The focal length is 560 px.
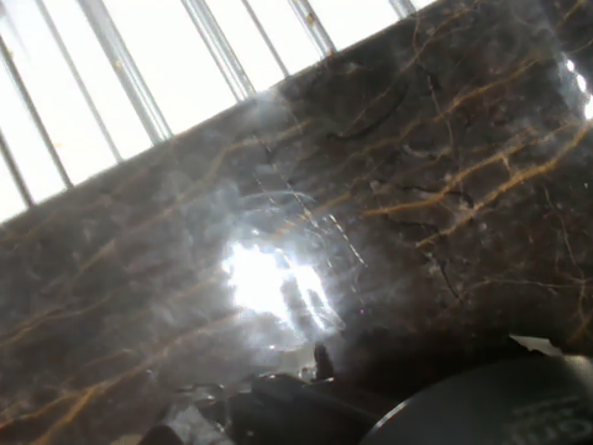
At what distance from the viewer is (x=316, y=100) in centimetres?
26.7

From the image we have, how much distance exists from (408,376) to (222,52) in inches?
6.89

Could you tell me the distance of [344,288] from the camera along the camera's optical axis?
0.823 ft

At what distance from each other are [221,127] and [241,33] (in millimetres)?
50

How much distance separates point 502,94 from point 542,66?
25 mm

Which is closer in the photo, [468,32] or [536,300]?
[536,300]

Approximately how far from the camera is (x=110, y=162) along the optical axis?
0.266m

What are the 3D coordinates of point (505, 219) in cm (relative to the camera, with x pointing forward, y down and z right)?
(25.4, -0.1, 9.6)

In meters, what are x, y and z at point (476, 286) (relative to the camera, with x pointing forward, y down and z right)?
(0.249, 0.029, 0.081)

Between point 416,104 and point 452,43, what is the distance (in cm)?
3.6

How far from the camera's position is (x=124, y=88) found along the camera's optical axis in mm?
273

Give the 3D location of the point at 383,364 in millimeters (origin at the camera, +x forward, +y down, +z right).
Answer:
(245, 62, 38)

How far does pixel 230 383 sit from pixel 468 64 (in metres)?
0.185

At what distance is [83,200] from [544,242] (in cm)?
21.2

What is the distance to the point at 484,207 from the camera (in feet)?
0.838

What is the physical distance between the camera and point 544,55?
268 millimetres

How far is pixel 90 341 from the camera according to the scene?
0.250 metres

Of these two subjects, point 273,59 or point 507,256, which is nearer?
point 507,256

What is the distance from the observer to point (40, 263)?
0.257m

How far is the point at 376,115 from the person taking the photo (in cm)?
26.5

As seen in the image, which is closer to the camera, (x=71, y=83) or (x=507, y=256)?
(x=507, y=256)
